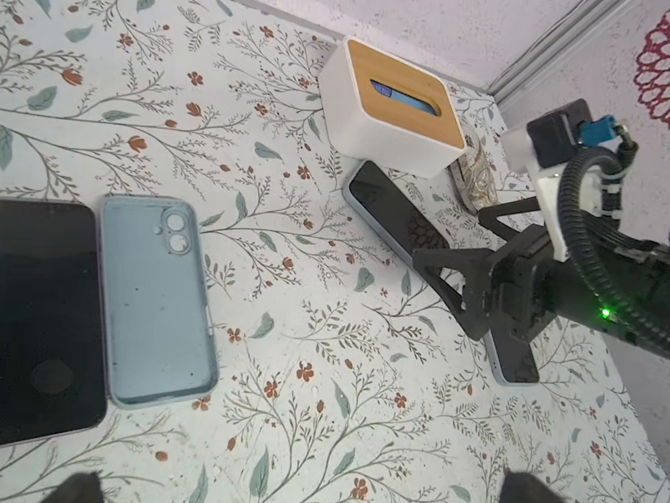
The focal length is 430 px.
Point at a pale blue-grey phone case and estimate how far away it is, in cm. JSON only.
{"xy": [156, 317], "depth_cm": 31.4}
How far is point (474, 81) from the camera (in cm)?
83.4
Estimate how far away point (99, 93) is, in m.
0.37
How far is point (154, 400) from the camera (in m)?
0.29
